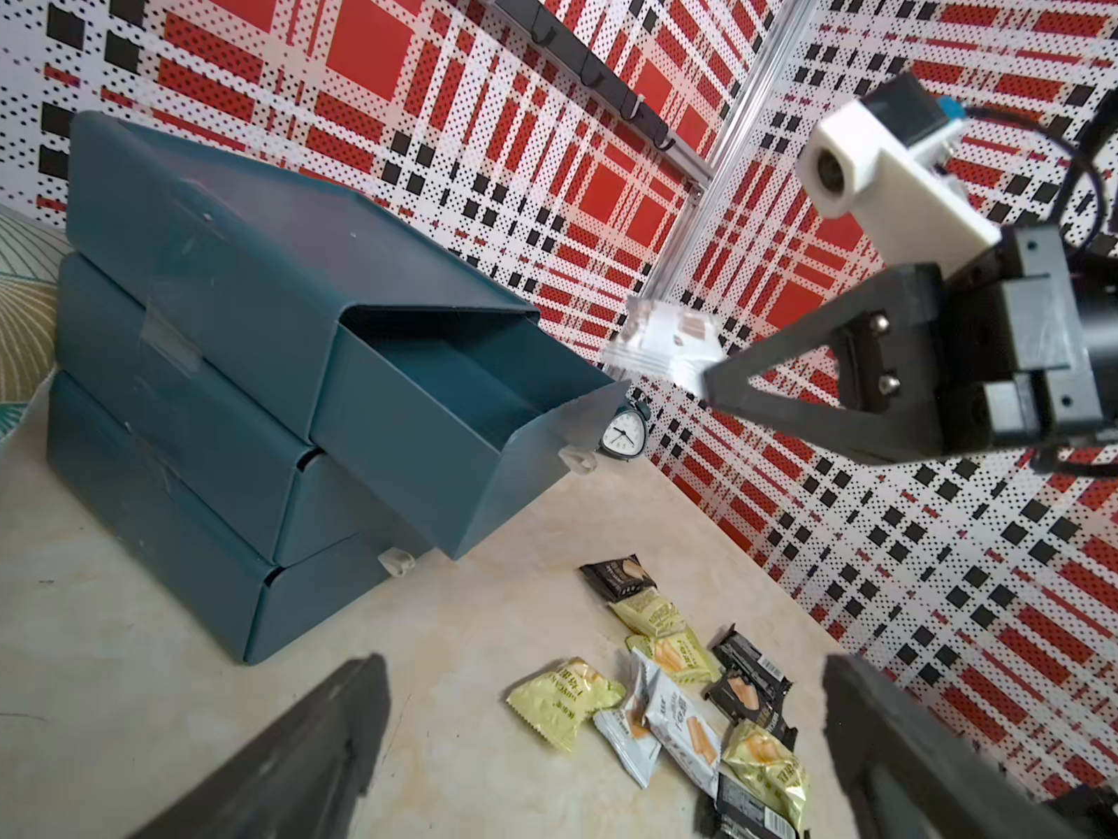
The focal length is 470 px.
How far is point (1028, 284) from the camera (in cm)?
14.4
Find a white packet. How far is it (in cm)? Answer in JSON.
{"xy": [680, 726], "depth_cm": 35.9}
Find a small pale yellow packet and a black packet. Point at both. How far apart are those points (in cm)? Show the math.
Small pale yellow packet: pixel (559, 697), depth ~ 33.8 cm
Black packet: pixel (619, 578), depth ~ 49.6 cm
Difference across the image ~ 5.7 cm
Depth difference = 49.6 - 33.8 = 15.8 cm
Distance = sqrt(difference across the image**2 + depth difference**2) = sqrt(5.7**2 + 15.8**2) = 16.8 cm
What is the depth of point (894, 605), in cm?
65.9
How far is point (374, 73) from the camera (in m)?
0.500
